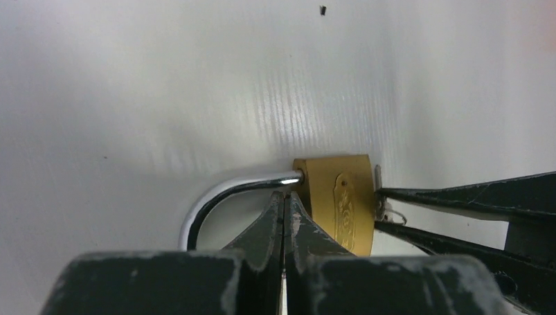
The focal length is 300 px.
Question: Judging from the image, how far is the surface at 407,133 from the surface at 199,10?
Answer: 16.4 centimeters.

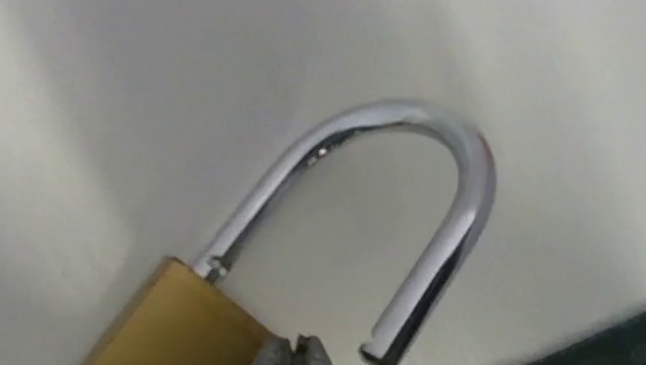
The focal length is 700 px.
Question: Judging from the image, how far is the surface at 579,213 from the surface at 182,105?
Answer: 12.7 centimeters.

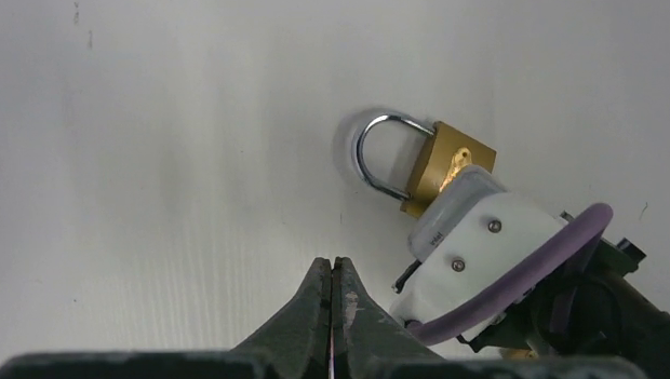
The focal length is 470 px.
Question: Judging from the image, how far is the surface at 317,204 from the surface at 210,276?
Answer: 8.3 centimeters.

